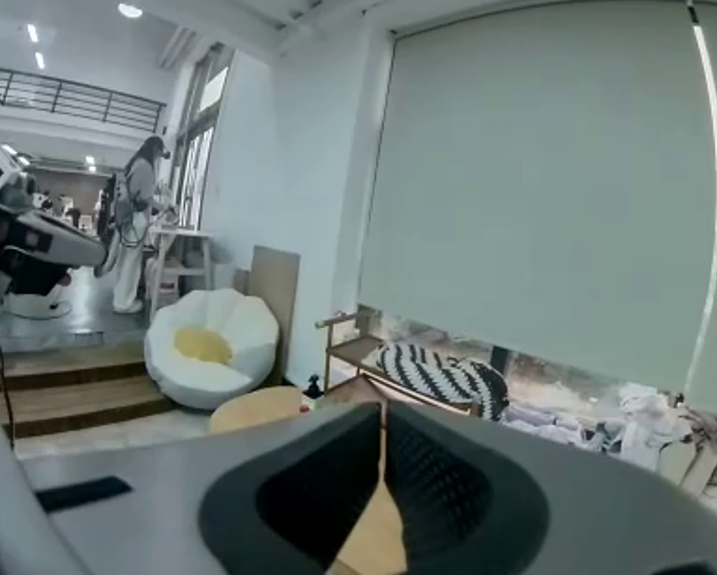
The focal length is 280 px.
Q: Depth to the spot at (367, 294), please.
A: Around 1.743 metres.
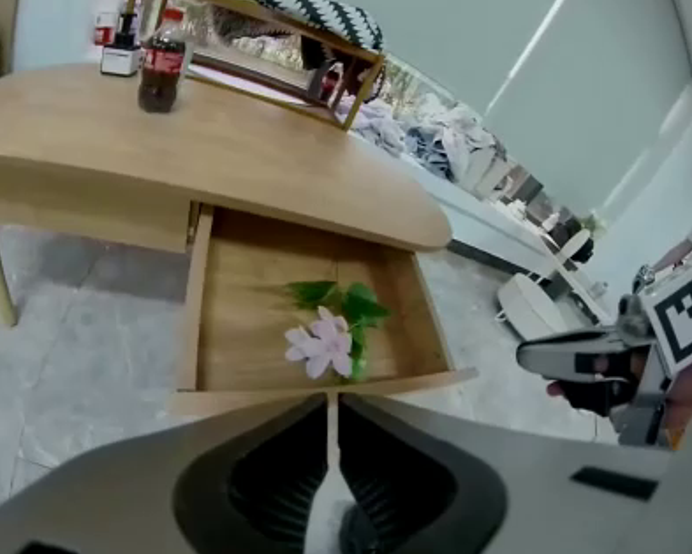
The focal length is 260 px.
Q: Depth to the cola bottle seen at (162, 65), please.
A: Around 0.267 metres.
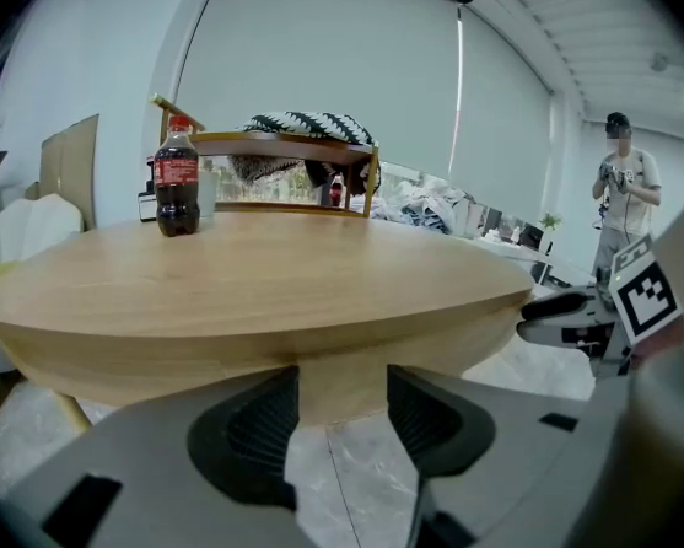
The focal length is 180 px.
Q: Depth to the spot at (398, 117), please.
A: Around 0.893 metres.
